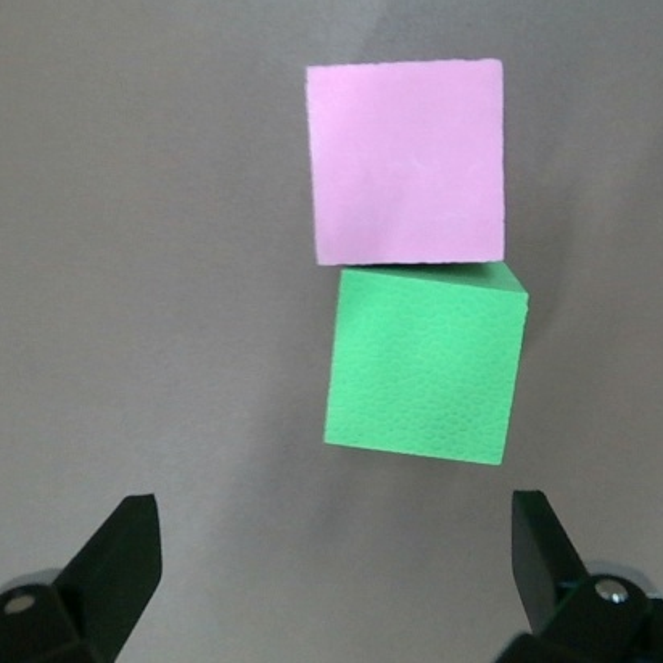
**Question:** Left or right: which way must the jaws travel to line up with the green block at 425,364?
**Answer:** right

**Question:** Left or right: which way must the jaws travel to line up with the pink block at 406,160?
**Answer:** right

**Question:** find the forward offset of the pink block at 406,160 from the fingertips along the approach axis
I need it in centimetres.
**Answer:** 3.8

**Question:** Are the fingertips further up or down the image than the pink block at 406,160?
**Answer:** down

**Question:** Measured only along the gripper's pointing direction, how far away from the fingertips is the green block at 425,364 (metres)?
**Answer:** 0.037

